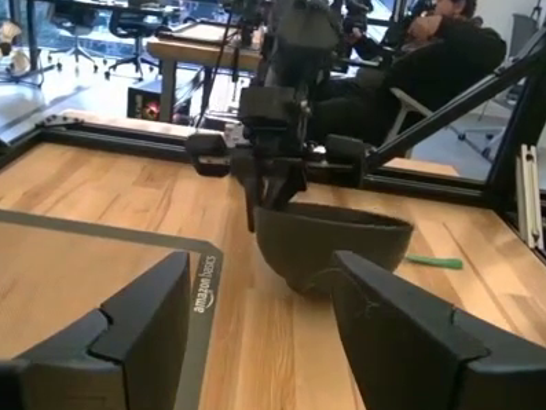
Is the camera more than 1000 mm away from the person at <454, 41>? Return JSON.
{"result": true}

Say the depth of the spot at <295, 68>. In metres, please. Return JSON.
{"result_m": 0.437}

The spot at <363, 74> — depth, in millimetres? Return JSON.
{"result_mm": 2126}

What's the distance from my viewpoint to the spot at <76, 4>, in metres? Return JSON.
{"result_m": 3.590}

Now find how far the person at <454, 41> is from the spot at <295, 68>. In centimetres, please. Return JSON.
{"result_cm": 170.5}

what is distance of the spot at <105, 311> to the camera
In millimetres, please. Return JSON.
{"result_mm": 71}

